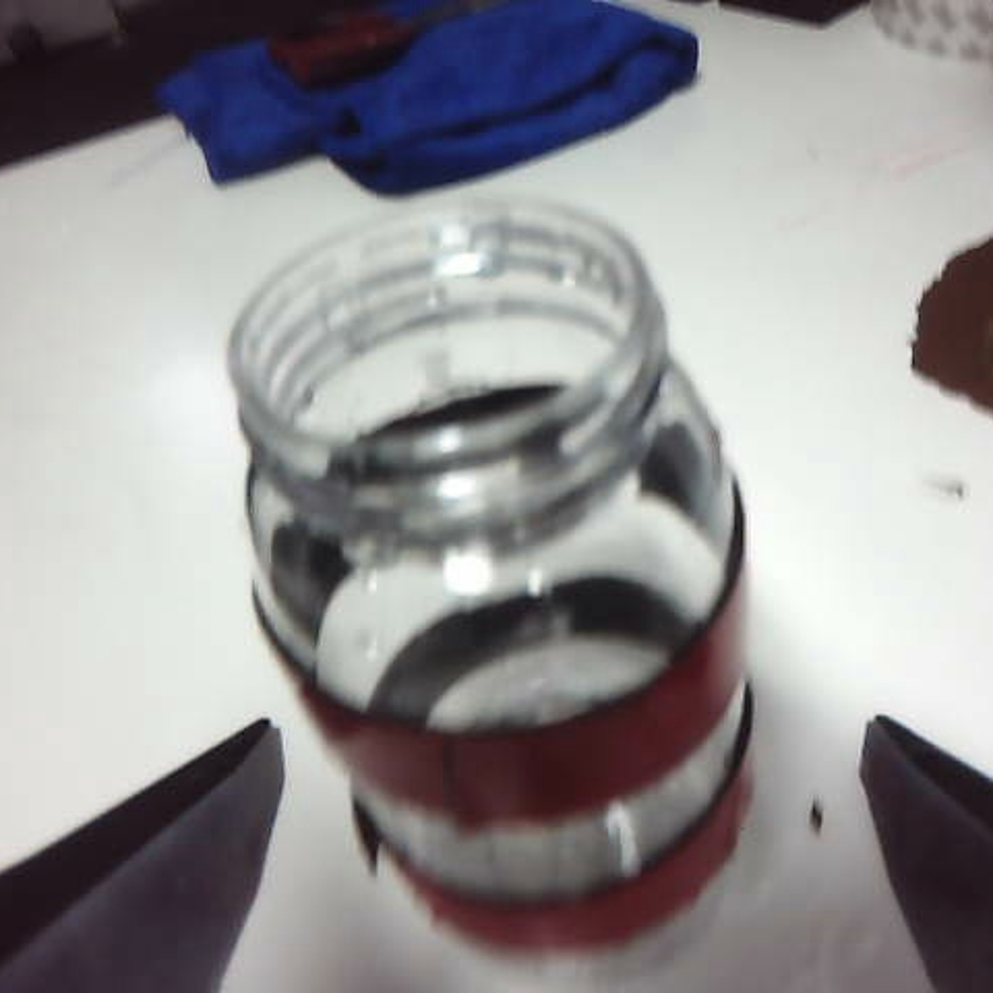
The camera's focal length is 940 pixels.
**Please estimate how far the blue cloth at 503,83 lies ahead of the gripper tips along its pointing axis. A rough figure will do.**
36 cm.

